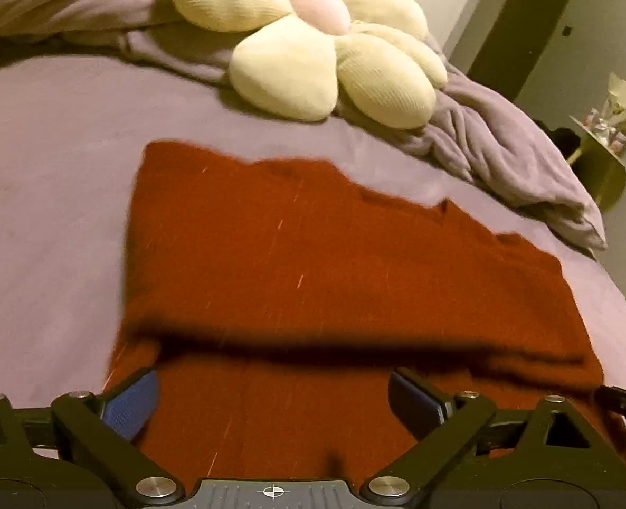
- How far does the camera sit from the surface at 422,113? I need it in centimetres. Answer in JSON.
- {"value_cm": 57.3}
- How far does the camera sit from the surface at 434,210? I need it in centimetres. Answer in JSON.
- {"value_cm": 43.2}
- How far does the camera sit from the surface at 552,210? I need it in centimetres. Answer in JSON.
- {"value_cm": 60.1}
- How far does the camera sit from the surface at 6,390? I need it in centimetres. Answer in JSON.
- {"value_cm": 14.5}
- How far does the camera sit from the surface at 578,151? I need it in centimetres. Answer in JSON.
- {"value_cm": 175.9}
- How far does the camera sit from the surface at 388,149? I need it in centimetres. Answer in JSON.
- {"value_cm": 57.1}
